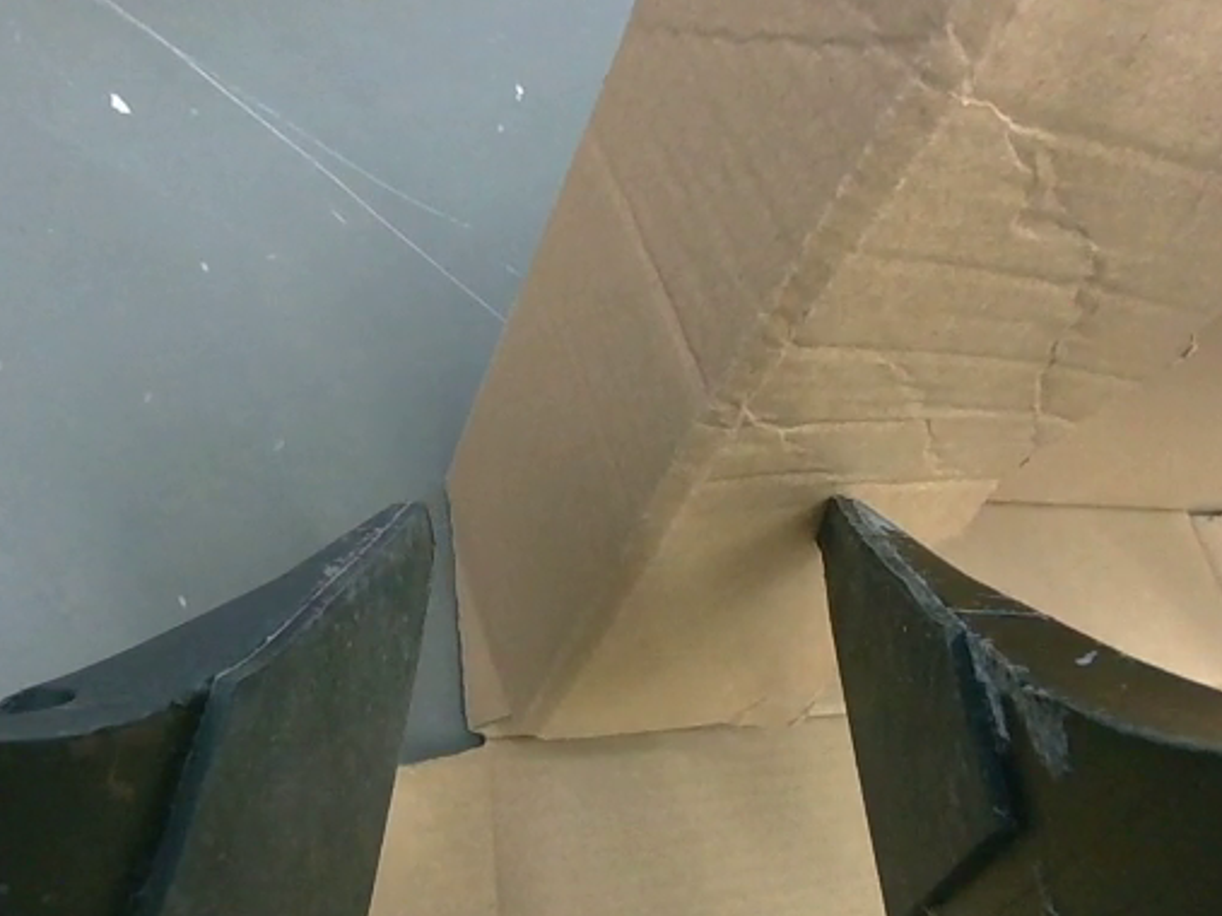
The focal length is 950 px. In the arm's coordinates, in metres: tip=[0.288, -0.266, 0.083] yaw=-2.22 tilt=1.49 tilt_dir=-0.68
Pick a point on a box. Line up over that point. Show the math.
Box: pixel (967, 222)
Spot straight below the gripper: (623, 525)
Offset right in the image ≈ 0.014 m
Offset up in the image ≈ 0.007 m
Image right, in the arm's axes = (cos(yaw), sin(yaw)) = (cos(-2.22), sin(-2.22)) = (-0.605, -0.797)
Image up, in the arm's axes = (-sin(yaw), cos(yaw)) = (0.797, -0.605)
Move = offset right × image right + offset up × image up = 0.014 × (-0.605, -0.797) + 0.007 × (0.797, -0.605) = (-0.003, -0.015) m
Goal = tip + move = (0.288, -0.266) + (-0.003, -0.015) = (0.285, -0.281) m
Distance to move = √((-0.003)² + (-0.015)²) = 0.015 m
Lined up before moving (within 0.02 m)? 0.015 < 0.02, so yes
